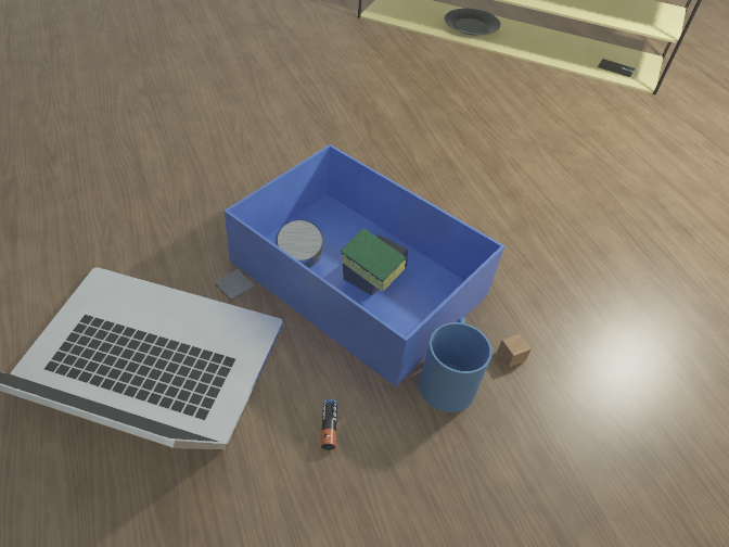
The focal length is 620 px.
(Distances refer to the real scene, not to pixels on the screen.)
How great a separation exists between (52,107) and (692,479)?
142.0cm

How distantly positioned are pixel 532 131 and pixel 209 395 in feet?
3.155

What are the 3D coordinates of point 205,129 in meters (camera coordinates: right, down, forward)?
(-0.352, -0.318, 1.362)

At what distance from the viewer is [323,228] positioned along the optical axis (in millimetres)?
1177

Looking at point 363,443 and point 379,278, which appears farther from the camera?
point 379,278

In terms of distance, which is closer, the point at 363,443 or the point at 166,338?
the point at 363,443

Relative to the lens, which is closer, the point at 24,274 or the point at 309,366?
the point at 309,366

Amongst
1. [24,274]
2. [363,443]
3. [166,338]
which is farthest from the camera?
[24,274]

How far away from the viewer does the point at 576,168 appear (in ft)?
4.493

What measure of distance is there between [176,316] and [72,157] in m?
0.506

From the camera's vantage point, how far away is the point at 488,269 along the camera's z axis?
101.5cm

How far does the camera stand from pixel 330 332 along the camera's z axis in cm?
100.2

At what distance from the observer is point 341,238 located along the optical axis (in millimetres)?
1163

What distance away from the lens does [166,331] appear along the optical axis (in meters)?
0.975

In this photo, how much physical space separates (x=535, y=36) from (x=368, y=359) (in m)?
1.211

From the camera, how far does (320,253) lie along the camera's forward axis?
1074mm

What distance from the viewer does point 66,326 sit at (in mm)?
965

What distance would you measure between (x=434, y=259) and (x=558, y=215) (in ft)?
0.980

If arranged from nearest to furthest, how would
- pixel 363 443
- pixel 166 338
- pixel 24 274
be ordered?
pixel 363 443 → pixel 166 338 → pixel 24 274

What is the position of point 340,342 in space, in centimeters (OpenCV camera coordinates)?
(-4.0, 11.1, 99.9)

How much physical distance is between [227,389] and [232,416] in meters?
0.047

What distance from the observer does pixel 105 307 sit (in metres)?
0.996

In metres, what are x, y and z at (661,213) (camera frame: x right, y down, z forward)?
(0.596, -0.121, 1.291)
